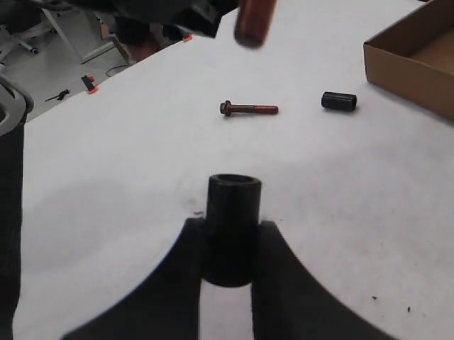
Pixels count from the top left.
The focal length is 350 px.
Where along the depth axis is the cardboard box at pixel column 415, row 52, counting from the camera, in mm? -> Approximately 390 millimetres
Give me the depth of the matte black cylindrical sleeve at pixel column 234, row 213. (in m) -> Approximately 0.107 metres
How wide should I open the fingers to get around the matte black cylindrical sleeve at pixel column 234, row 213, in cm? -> Approximately 1.6 centimetres
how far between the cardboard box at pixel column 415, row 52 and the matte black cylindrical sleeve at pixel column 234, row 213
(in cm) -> Approximately 37.3 centimetres
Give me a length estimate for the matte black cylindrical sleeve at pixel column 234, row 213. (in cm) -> Approximately 3.5 centimetres
